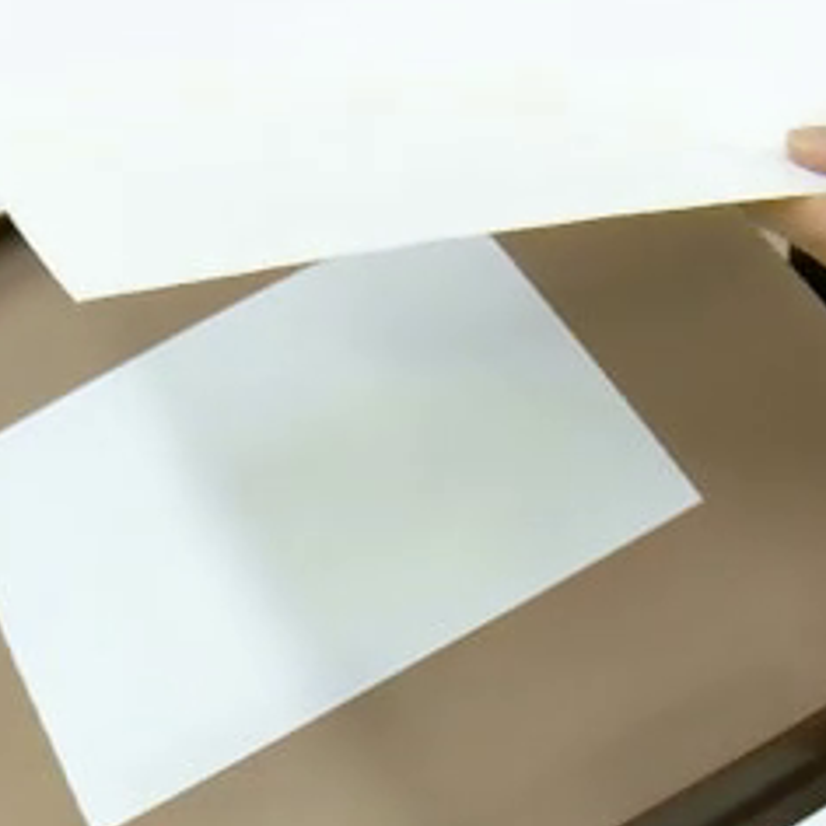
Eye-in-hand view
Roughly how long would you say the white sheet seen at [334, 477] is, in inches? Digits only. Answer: 10.1
